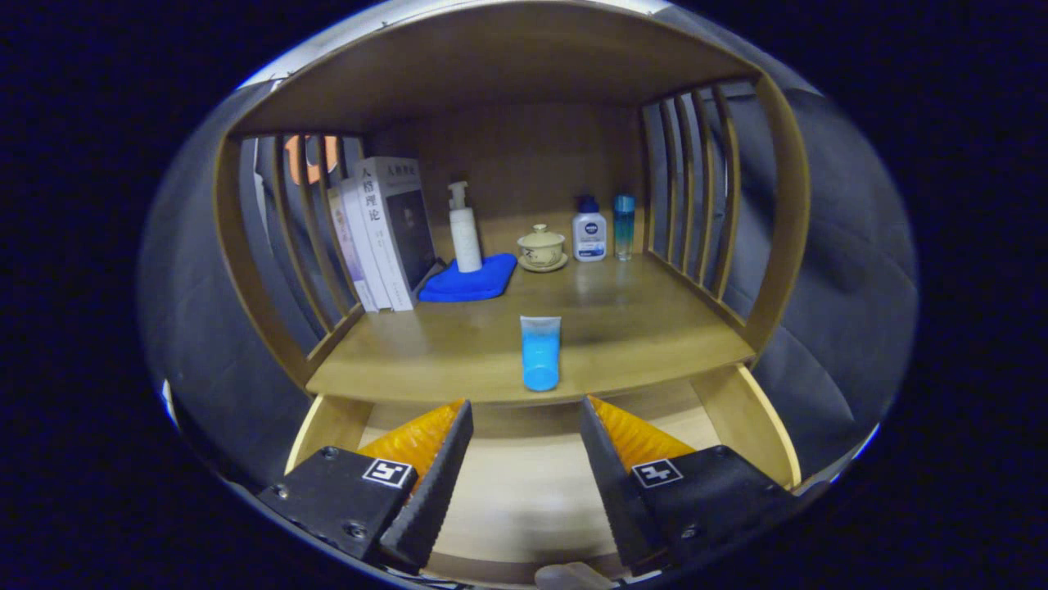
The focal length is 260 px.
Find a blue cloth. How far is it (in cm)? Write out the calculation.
Position in the image: (453, 285)
Edge pixels: (424, 286), (511, 274)
Size in pixels = √((511 - 424)² + (286 - 274)²) = 88 px
Physical size ≈ 14.3 cm
Distance from the camera = focal length · physical size / size in pixels = 260 · 14.3 / 88 = 42.2 cm
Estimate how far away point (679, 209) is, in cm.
34.2
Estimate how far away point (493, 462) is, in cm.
24.3
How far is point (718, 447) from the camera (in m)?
0.063
